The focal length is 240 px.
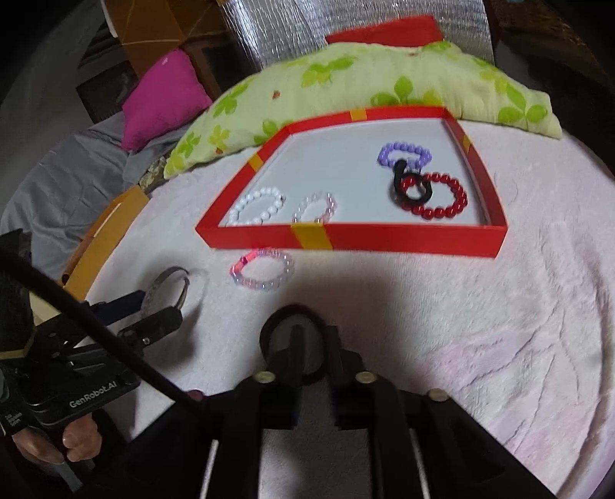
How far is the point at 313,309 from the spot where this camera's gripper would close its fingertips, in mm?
29

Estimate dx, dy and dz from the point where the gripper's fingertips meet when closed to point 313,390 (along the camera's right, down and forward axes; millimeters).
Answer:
(0, 33, -4)

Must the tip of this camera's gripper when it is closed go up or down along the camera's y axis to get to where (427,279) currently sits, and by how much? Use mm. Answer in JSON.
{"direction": "up", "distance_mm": 31}

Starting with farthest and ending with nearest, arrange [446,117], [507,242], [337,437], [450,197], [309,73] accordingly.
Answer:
[309,73]
[446,117]
[450,197]
[507,242]
[337,437]

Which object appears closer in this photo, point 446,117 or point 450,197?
point 450,197

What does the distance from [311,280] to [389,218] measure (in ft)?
0.264

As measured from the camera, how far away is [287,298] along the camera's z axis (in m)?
0.171

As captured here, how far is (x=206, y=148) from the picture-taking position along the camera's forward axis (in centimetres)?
43.7

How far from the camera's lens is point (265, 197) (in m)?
0.258

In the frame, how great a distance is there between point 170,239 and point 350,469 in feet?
1.099

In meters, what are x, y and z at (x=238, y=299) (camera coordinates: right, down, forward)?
(-0.060, 0.024, 0.186)

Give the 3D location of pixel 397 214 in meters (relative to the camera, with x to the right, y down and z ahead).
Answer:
(0.070, -0.045, 0.181)

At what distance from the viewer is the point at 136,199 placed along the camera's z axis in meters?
0.468

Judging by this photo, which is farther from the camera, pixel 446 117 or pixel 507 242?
pixel 446 117

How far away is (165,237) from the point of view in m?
0.305

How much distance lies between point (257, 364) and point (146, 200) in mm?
592

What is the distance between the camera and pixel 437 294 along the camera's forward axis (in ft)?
0.441

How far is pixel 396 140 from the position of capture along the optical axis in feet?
0.844

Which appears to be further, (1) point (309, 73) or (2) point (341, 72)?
(1) point (309, 73)

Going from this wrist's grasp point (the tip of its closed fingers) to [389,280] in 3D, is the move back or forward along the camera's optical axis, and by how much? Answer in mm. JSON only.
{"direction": "forward", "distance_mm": 23}

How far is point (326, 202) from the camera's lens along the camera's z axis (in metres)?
0.217

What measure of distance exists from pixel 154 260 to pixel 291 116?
32.3 cm

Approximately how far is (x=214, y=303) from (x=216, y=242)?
6.6 centimetres

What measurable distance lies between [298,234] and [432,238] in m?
0.096

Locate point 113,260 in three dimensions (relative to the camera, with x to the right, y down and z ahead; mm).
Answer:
(-406, -21, 358)

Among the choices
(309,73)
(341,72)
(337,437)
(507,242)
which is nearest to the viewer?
(337,437)

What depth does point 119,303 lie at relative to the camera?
0.161 meters
